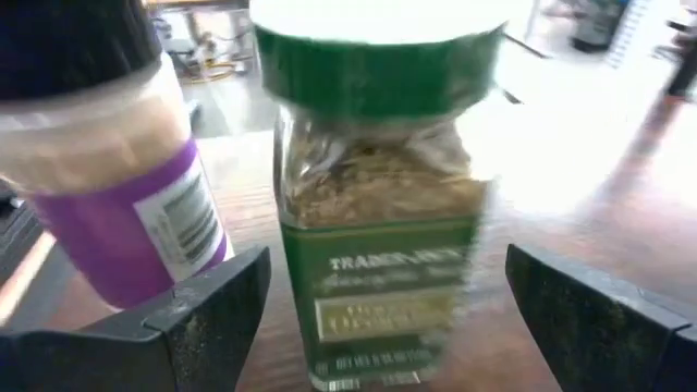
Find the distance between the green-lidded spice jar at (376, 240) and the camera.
75 mm.

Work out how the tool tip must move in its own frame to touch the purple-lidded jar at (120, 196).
Left 70 mm, then up 25 mm, then back 12 mm.

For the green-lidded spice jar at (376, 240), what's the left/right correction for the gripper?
Left 5 mm.

